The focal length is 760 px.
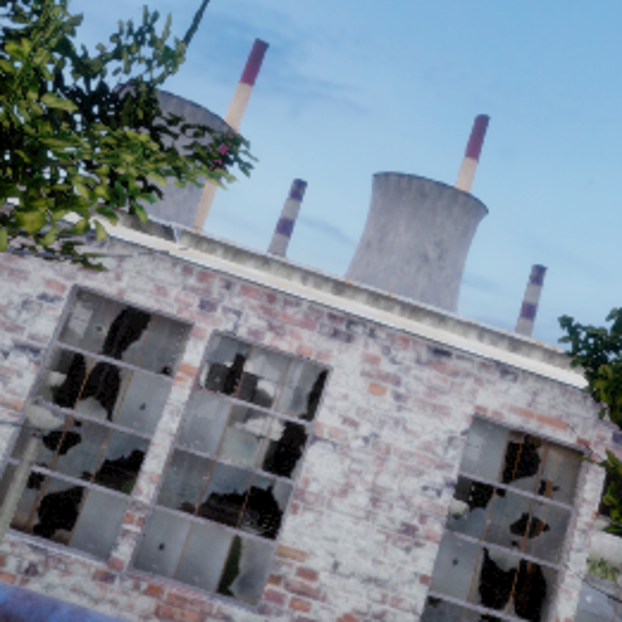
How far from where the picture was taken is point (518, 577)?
2287 centimetres

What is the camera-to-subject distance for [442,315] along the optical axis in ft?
109

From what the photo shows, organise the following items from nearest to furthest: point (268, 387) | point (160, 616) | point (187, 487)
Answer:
point (160, 616), point (187, 487), point (268, 387)

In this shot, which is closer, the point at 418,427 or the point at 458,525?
the point at 418,427

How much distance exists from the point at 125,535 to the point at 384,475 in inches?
133

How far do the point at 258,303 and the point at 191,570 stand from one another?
6716 millimetres

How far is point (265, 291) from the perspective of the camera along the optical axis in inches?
422

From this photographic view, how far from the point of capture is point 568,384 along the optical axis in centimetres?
1054

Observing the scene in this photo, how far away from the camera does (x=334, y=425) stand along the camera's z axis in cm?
1067

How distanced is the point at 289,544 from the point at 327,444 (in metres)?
1.31

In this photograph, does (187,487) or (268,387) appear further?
(268,387)

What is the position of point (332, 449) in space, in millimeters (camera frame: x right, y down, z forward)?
(333, 1751, 10657)

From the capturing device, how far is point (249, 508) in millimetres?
22326

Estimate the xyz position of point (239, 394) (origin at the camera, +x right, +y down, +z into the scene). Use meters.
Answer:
(-2.80, 3.17, 32.82)

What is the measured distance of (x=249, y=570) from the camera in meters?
11.4

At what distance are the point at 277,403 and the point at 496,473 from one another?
39.2 ft

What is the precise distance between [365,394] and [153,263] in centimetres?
341

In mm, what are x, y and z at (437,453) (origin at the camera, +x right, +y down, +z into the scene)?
(1746, 1843, 10693)

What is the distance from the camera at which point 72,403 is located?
767 inches

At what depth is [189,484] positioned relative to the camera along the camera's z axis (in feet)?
70.5

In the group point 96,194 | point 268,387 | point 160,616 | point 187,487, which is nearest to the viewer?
point 96,194

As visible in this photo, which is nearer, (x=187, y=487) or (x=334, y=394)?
(x=334, y=394)

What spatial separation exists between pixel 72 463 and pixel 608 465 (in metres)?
14.8
